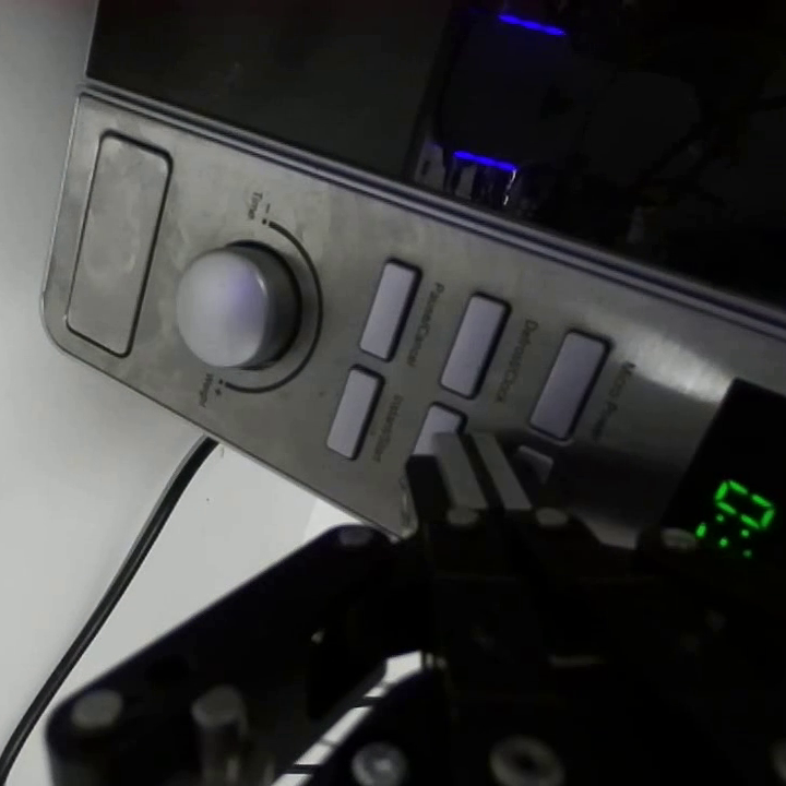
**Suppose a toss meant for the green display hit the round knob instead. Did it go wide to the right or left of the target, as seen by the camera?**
left

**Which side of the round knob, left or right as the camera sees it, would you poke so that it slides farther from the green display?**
right

